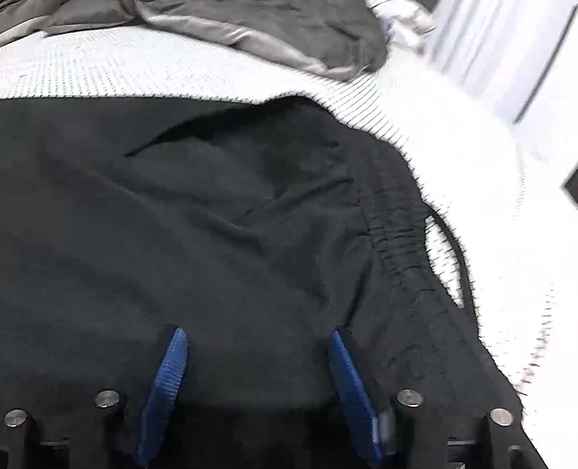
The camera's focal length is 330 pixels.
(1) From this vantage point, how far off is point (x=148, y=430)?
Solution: Around 6.2 cm.
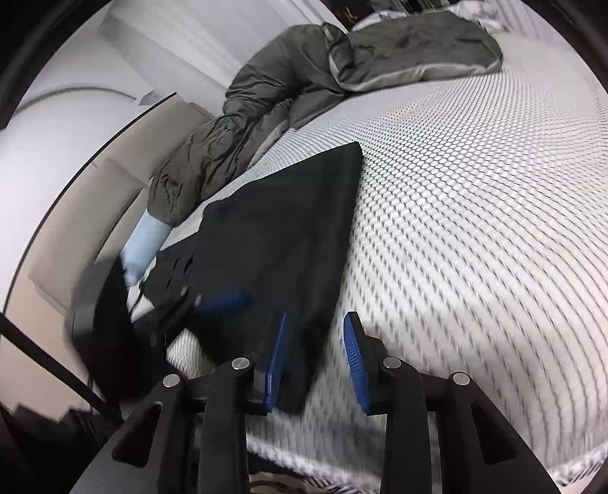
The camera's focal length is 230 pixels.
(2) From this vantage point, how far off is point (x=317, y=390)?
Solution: Around 13.0 cm.
